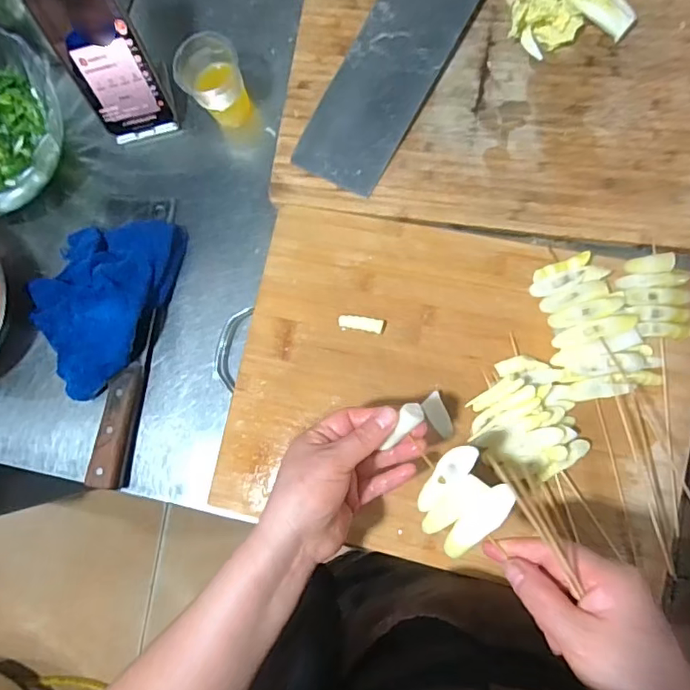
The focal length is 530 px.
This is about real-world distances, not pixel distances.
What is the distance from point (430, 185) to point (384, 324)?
0.459 feet

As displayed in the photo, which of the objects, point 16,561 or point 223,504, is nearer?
point 223,504

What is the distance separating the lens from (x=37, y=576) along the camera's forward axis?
1.36 m

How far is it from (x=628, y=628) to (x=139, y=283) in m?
0.47

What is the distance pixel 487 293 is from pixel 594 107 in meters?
0.20

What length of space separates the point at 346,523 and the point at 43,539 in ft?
4.32

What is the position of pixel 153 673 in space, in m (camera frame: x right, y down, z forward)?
(-0.121, 0.208, 0.319)

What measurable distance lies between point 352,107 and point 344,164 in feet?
0.18

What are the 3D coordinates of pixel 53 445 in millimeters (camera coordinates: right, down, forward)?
(-296, 103, 533)

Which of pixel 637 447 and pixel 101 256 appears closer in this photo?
pixel 637 447

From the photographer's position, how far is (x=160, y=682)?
0.31 m

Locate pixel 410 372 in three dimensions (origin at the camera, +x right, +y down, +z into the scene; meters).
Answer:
(0.059, 0.026, 0.474)

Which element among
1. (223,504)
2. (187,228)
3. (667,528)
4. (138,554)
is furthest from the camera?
(138,554)

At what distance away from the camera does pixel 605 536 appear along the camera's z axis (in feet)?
1.38

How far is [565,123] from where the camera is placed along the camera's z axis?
19.77 inches

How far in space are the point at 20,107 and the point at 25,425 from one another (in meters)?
0.34

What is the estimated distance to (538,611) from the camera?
0.30m

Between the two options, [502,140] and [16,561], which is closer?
[502,140]

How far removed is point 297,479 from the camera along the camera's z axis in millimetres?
354

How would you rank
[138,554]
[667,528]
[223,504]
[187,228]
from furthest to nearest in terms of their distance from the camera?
[138,554]
[187,228]
[223,504]
[667,528]

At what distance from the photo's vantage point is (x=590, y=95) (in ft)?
1.65

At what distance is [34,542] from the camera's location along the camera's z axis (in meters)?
1.37

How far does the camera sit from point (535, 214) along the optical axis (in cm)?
48.2
